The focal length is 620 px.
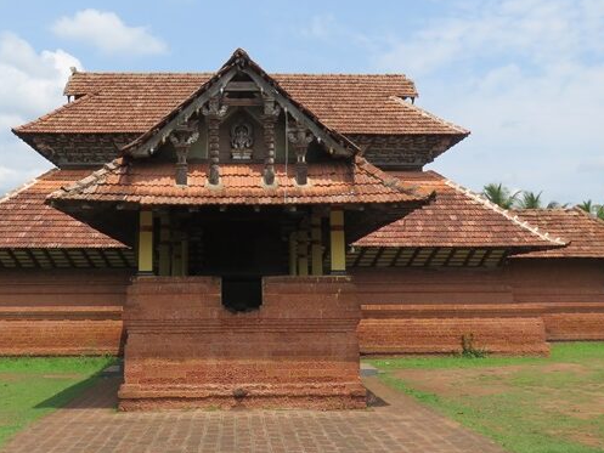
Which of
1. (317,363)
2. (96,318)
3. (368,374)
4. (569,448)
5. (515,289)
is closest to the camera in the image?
(569,448)

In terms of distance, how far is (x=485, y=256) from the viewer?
16925 millimetres

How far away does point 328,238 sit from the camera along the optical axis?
1013cm

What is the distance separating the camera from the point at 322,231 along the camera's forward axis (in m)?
10.5

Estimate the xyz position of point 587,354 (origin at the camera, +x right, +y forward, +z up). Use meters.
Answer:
(7.33, 16.69, -3.29)

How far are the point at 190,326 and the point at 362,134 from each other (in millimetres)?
10731

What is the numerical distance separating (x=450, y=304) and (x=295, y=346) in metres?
8.63

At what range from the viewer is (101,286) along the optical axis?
53.7ft

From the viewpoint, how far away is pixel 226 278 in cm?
1331

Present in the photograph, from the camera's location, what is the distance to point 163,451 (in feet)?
21.7

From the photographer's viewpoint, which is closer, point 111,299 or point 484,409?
point 484,409

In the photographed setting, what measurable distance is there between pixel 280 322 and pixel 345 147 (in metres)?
2.87

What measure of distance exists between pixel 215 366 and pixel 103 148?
1073cm

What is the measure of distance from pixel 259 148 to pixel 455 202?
30.4 feet

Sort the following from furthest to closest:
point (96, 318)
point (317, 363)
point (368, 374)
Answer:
point (96, 318) > point (368, 374) > point (317, 363)

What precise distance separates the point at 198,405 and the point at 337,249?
3101 mm

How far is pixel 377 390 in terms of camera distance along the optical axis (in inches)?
438

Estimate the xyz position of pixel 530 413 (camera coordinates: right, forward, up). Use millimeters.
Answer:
(3233, 9141, -2663)

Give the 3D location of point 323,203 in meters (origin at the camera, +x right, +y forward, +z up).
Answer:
(0.31, 9.02, 0.33)

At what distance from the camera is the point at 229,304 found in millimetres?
13515

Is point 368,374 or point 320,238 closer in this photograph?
point 320,238

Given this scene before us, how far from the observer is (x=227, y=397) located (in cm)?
895

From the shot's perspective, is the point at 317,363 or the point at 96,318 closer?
the point at 317,363
